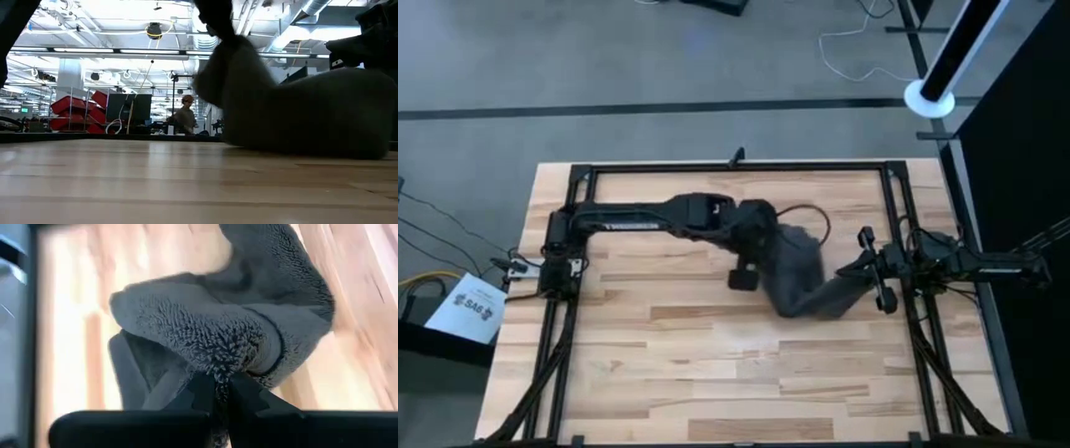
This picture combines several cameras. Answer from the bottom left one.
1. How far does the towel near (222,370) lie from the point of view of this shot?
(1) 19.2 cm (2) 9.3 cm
2
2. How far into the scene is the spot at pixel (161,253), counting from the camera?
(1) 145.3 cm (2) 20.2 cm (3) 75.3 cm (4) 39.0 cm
4
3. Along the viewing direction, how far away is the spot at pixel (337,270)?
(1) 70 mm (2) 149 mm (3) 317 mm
3
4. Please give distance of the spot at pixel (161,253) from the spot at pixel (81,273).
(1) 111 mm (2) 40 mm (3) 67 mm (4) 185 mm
4
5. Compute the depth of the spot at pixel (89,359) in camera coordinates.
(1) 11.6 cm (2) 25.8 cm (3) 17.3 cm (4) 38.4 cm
4
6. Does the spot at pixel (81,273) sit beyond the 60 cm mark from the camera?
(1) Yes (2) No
2
